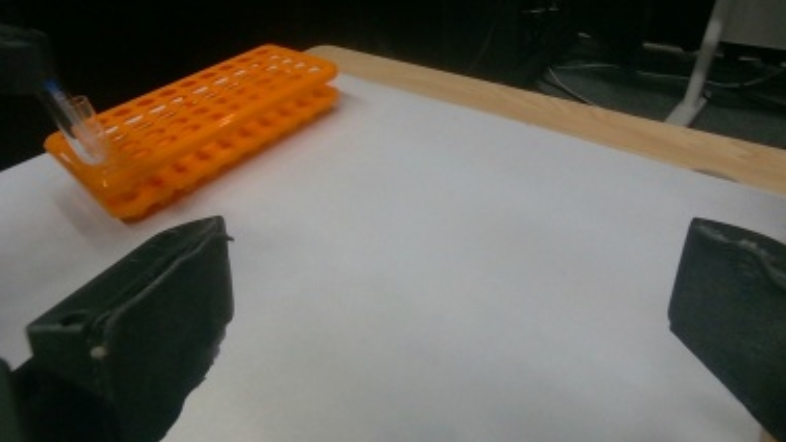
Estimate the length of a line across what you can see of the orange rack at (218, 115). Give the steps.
True size ~ 23.3 cm
Edges: (82, 182), (334, 71)
Size in the image = sqrt((334 - 82)**2 + (182 - 71)**2) = 275 px
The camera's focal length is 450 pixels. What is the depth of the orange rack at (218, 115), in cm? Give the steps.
Distance = focal length * true size / size in the image = 450 * 23.3 / 275 = 38.1 cm
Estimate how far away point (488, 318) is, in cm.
26.0
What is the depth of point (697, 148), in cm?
39.5
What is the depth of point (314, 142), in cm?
43.0
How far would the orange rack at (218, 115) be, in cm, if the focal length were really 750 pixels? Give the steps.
Distance = focal length * true size / size in the image = 750 * 23.3 / 275 = 63.5 cm
